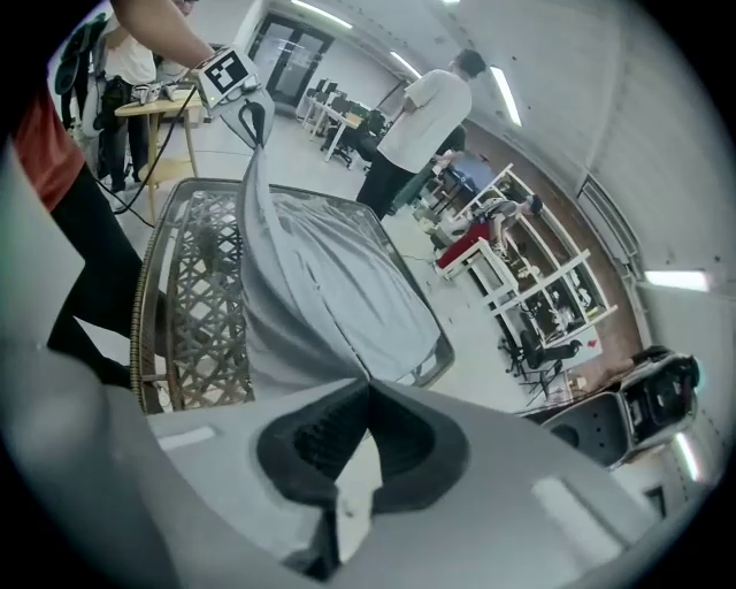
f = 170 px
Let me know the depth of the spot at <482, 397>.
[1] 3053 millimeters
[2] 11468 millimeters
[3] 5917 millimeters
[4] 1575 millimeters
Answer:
[4] 1575 millimeters
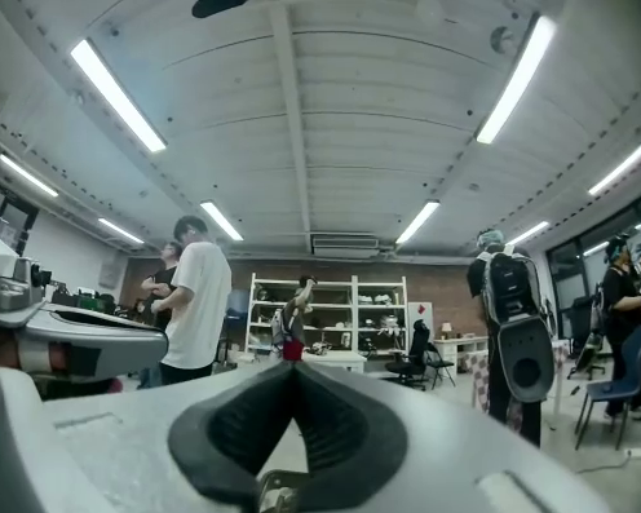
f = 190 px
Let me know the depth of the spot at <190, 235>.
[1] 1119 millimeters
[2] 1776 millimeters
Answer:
[1] 1119 millimeters
